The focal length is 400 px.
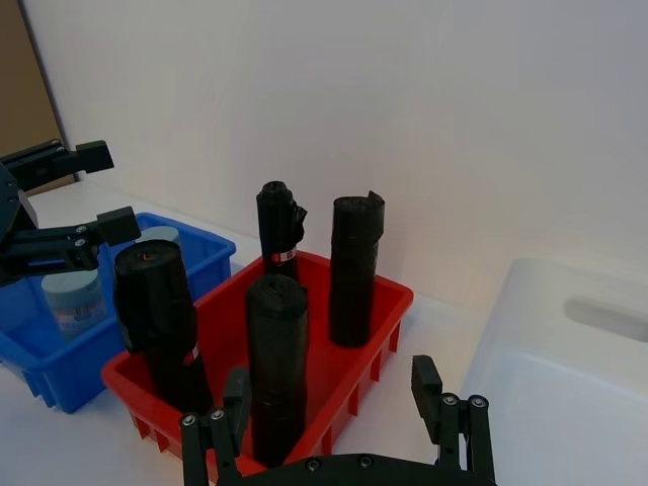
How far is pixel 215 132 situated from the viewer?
1.919ft

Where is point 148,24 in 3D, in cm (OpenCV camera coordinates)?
(-24.7, -31.3, 56.5)

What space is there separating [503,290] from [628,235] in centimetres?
13.6

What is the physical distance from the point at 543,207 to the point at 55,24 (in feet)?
2.610

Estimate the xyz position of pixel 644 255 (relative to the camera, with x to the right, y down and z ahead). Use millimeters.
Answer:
(301, 11, 368)

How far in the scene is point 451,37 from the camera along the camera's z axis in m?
0.377

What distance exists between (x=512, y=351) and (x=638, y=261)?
0.144m

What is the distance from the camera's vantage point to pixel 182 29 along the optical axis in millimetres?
539

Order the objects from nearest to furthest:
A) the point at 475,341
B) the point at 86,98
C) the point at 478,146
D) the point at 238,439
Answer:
the point at 238,439, the point at 478,146, the point at 475,341, the point at 86,98

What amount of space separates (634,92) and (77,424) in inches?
21.64

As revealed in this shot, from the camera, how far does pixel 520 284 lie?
1.269ft

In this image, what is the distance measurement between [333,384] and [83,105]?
2.210 feet

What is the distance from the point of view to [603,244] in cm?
38.1

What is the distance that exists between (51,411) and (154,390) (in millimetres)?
112

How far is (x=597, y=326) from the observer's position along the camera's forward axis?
377 millimetres

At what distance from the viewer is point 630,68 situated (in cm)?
31.8

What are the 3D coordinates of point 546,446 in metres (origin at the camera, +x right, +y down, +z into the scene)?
(0.191, 0.173, 0.336)

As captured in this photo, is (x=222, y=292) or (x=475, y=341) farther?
(x=475, y=341)

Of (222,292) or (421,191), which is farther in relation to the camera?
(421,191)

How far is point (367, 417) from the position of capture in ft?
1.195

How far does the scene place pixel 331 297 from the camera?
0.417 meters

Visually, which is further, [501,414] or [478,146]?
[478,146]

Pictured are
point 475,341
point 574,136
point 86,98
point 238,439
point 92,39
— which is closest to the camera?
point 238,439
